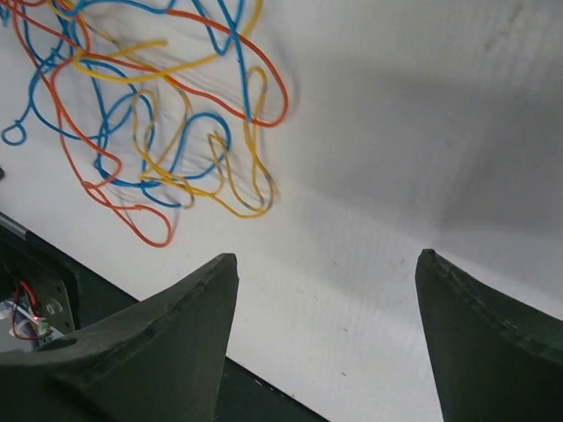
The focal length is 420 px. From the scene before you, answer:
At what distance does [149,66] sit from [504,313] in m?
0.192

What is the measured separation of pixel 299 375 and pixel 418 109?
0.539ft

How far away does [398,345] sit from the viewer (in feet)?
0.615

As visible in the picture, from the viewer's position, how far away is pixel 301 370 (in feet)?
0.772

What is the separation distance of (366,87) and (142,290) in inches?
8.72

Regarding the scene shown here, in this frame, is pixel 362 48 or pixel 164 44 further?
pixel 164 44

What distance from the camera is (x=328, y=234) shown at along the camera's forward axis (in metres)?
0.187

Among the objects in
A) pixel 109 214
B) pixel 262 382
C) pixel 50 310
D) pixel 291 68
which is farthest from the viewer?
pixel 50 310

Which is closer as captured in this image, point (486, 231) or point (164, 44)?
point (486, 231)

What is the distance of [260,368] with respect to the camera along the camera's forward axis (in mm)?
256

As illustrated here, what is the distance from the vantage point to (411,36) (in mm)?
134

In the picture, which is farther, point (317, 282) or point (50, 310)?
point (50, 310)

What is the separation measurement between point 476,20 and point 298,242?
0.118 m

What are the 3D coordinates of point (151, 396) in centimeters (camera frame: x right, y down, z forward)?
(-2.4, 3.4, 8.0)

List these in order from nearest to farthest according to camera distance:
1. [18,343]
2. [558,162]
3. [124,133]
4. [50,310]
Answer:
[558,162] → [124,133] → [50,310] → [18,343]

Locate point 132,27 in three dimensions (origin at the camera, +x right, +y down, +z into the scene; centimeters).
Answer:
(-7.0, -8.7, 20.6)

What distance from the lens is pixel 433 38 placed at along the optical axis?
0.428 feet

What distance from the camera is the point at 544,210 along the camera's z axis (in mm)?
130

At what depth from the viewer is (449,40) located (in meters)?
0.128

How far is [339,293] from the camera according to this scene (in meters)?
0.196

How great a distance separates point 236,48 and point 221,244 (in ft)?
0.336

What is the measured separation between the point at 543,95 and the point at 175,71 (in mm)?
156

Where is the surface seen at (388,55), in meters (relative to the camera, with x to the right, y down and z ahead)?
(0.037, -0.054, 0.141)
